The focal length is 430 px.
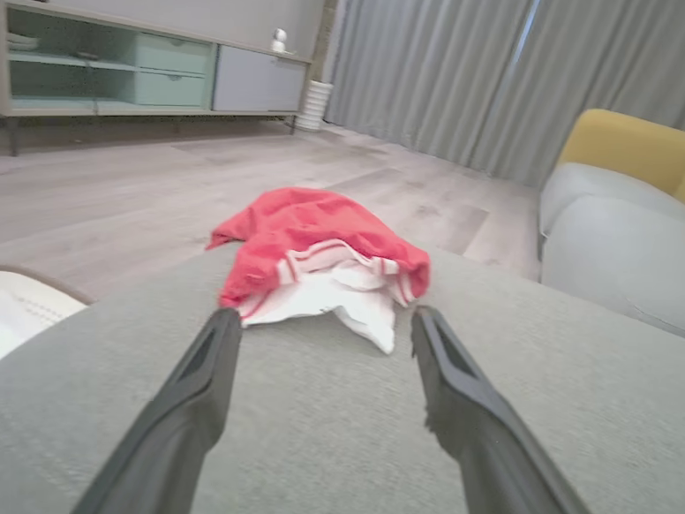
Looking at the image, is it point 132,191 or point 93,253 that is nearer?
point 93,253

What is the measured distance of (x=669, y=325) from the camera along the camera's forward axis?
62.9 cm

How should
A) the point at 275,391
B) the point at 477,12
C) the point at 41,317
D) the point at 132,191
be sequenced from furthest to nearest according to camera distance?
the point at 477,12 → the point at 132,191 → the point at 41,317 → the point at 275,391

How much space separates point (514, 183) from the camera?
3612mm

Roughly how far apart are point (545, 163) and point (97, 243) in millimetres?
3413

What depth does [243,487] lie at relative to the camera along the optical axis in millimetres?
200

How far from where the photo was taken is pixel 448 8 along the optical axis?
3.552 m

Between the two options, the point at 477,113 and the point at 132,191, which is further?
the point at 477,113

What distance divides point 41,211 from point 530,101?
11.304 feet

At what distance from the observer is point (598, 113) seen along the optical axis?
2682mm

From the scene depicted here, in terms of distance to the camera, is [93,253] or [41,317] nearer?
[41,317]

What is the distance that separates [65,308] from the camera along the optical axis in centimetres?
62.2

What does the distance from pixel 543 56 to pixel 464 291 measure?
3618 mm

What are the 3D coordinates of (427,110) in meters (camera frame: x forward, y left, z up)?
(3.807, -0.726, 1.247)

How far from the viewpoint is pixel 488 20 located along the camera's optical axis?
3.468 m

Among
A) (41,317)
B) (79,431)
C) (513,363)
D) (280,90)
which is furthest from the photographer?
(280,90)

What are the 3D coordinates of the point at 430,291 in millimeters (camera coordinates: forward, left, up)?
(405, -82, -33)

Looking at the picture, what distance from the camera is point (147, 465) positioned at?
0.060 meters

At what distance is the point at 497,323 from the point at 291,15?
10.819 ft

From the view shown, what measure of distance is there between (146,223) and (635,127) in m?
2.679

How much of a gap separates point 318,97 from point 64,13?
6.744ft

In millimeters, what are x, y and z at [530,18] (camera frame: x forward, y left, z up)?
(3358, -1404, 1782)

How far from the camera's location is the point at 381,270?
13.45 inches
